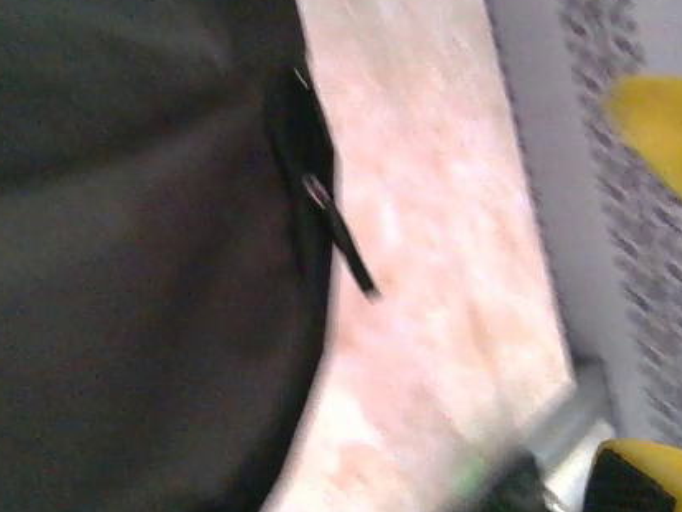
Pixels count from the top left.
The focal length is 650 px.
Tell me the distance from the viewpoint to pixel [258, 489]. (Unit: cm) ~24.7 cm.
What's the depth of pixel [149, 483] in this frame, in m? ~0.215 m.
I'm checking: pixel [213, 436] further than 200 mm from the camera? Yes.
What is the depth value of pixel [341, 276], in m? ~0.437 m.
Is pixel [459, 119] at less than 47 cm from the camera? No.
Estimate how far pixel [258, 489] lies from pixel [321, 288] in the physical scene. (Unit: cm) ~8.6 cm.
